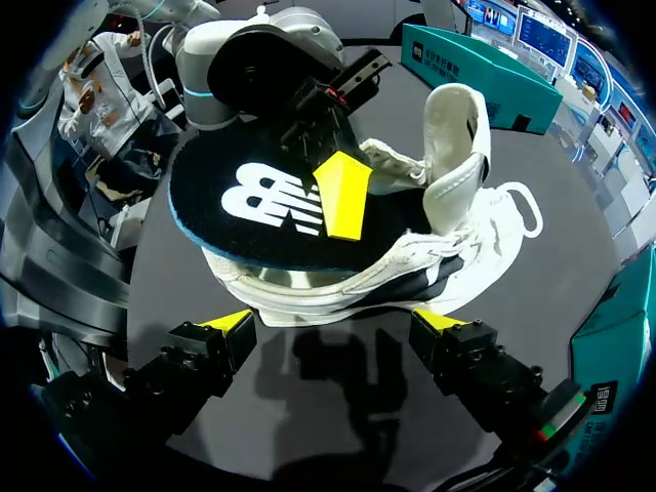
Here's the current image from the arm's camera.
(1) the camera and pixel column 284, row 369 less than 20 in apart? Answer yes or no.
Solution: yes
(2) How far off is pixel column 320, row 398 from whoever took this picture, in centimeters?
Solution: 15.5 cm or so.
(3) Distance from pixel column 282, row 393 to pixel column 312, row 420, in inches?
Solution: I get 1.5 in.
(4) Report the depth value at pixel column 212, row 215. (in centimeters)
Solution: Looks like 6.5 cm.
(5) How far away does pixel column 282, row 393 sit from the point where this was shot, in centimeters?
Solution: I'd say 15.9 cm.
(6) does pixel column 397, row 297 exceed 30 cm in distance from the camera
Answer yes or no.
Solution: no
